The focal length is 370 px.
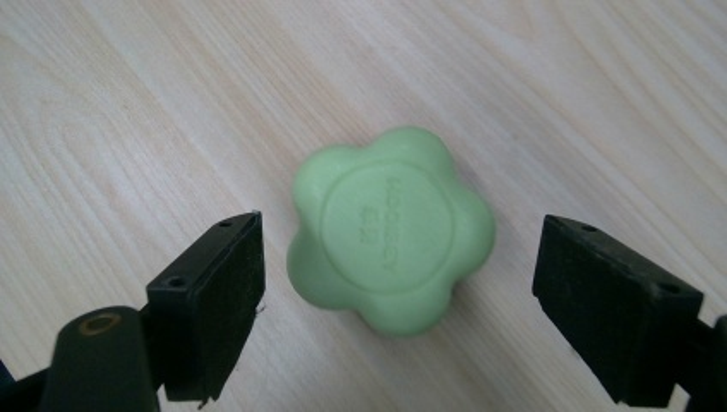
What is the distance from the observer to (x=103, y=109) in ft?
0.498

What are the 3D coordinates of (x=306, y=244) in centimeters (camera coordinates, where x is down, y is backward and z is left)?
(1.2, -11.1, 1.7)

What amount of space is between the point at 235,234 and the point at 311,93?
0.282ft

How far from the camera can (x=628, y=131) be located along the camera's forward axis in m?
0.144

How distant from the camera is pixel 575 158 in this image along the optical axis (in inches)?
5.64

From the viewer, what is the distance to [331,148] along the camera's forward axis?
0.384ft

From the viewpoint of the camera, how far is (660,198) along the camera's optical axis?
0.462 feet

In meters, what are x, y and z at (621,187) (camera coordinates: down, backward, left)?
(-0.007, -0.142, -0.099)

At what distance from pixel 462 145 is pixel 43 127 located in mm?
170

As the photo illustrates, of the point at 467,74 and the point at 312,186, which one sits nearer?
the point at 312,186

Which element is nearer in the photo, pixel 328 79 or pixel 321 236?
pixel 321 236

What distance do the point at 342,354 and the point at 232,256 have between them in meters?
0.082

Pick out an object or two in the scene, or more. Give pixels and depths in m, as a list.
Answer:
- bench (129, 103): 0.152 m
- green flower-shaped soap bar (391, 229): 0.108 m

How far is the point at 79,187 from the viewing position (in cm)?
14.9

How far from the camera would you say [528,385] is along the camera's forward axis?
139 mm

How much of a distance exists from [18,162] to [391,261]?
15.9cm

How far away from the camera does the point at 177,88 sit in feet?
0.497

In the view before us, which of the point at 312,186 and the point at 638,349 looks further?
the point at 312,186
